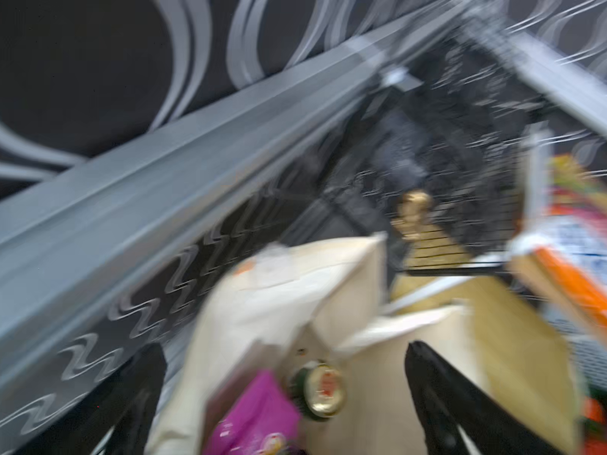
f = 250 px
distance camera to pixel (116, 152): 7.6 centimeters
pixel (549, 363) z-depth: 42.5 centimeters
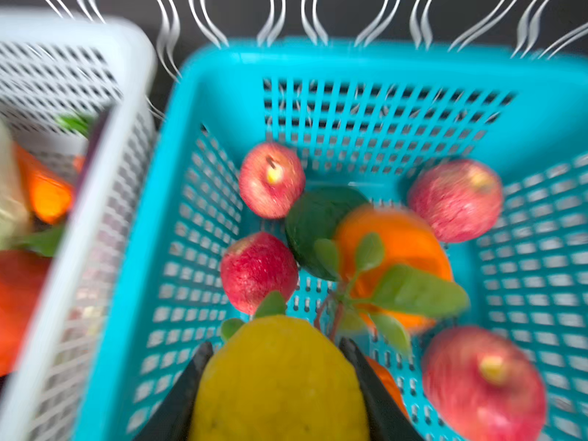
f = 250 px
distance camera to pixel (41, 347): 9.8 centimeters
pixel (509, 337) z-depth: 18.4 centimeters
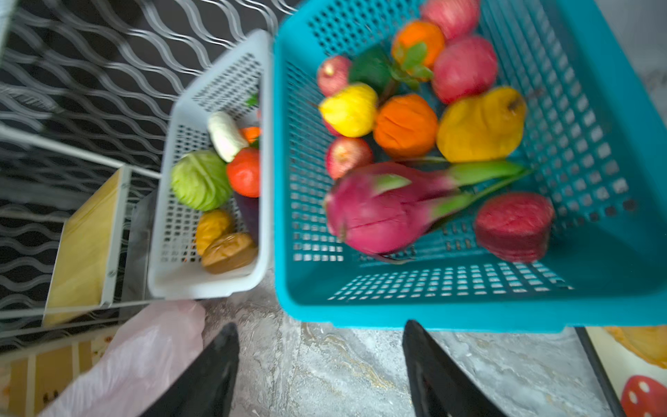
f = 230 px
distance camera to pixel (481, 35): 27.1 centimeters
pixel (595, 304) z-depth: 12.5 centimeters
